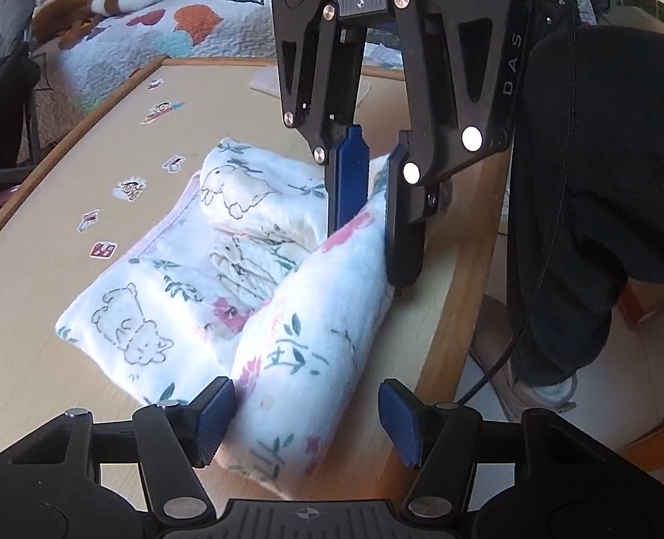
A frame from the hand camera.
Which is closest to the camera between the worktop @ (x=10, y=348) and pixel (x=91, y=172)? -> worktop @ (x=10, y=348)
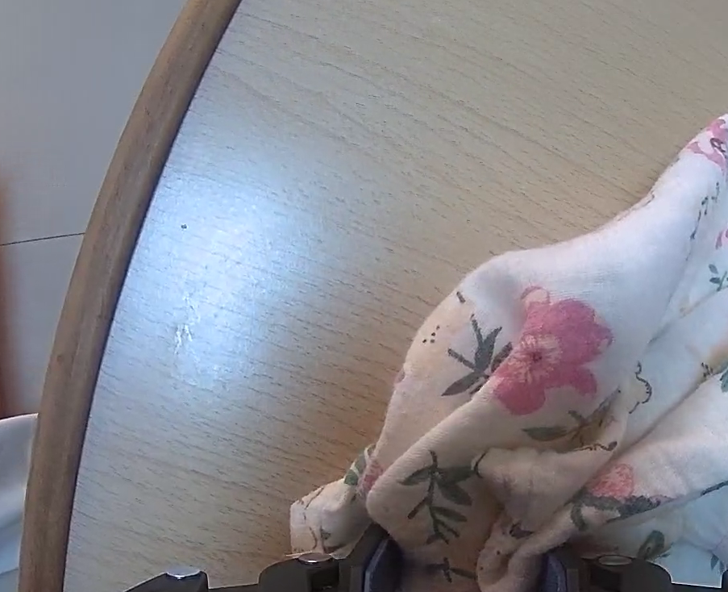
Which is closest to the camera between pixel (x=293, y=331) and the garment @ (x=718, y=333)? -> garment @ (x=718, y=333)
